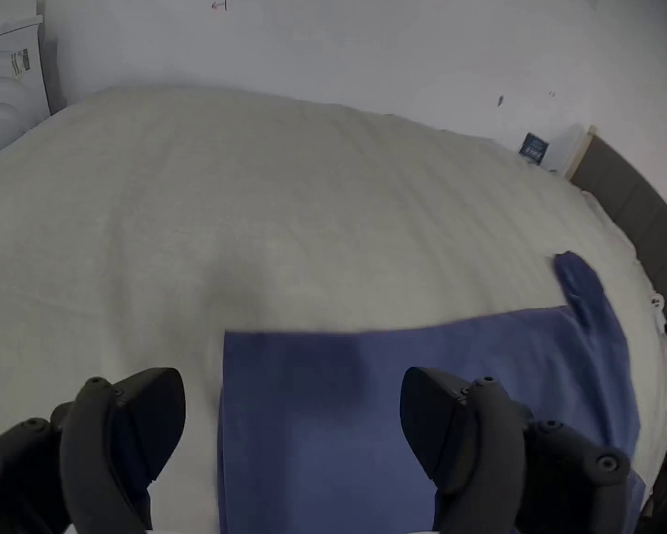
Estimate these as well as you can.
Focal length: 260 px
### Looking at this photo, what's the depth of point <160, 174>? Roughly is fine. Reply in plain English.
Roughly 25 cm from the viewpoint.

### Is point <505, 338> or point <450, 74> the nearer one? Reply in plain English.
Point <505, 338> is closer to the camera.

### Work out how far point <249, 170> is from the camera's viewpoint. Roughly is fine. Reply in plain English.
About 30 cm.

